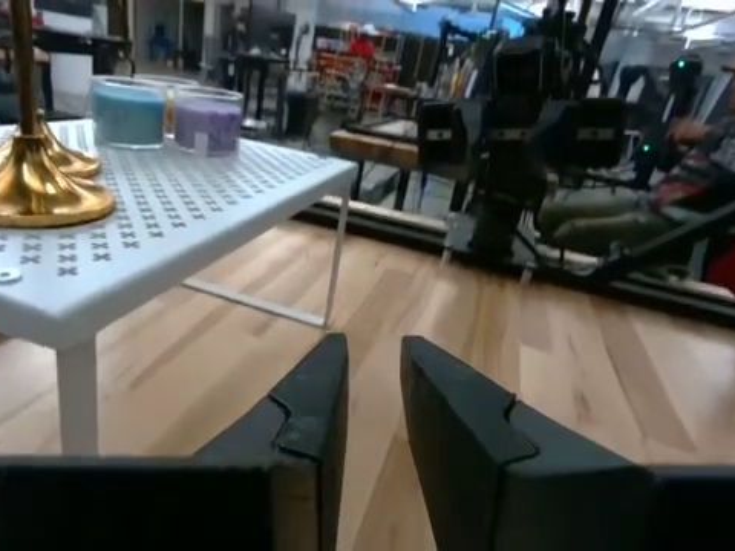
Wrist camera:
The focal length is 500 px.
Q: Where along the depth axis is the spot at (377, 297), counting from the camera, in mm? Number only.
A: 596
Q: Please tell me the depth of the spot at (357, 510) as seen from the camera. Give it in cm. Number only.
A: 29
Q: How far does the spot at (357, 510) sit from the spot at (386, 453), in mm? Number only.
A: 53
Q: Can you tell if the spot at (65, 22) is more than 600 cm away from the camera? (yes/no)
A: no
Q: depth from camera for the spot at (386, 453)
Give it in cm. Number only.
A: 34
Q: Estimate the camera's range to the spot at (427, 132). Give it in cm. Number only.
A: 52
